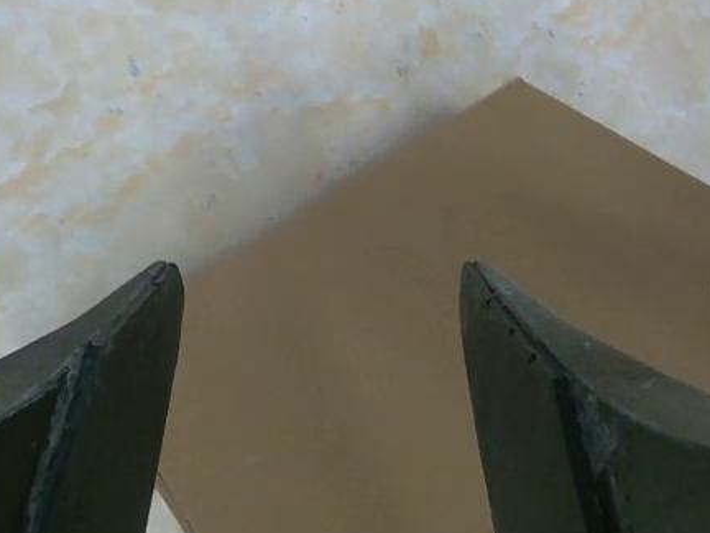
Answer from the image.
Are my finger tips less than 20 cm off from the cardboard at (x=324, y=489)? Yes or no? yes
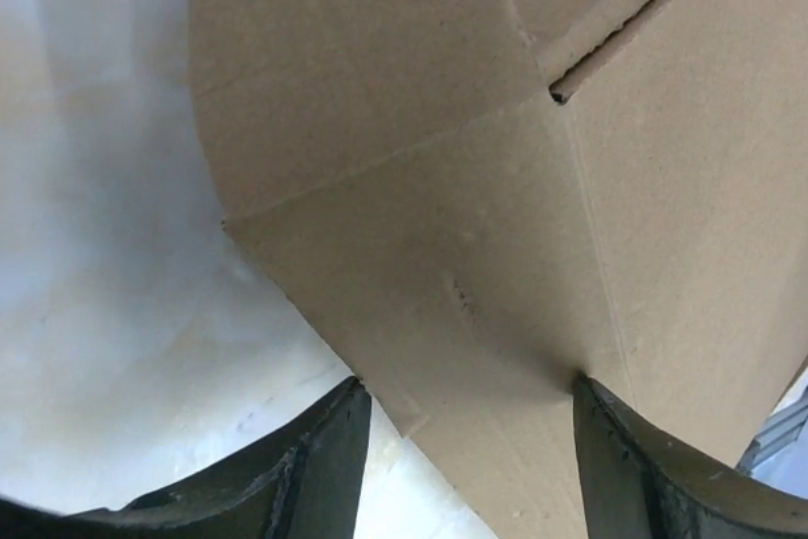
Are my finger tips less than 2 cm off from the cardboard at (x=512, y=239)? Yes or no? no
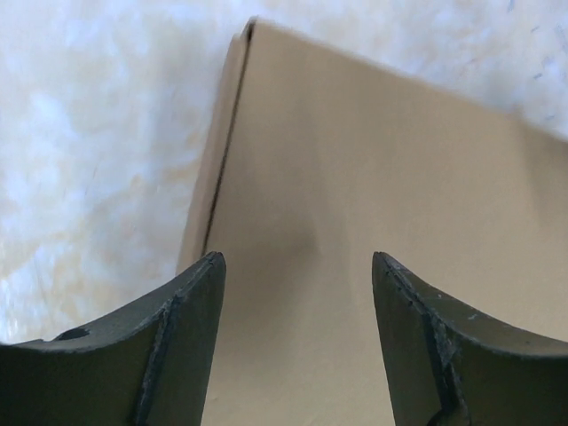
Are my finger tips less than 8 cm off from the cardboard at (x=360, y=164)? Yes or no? yes
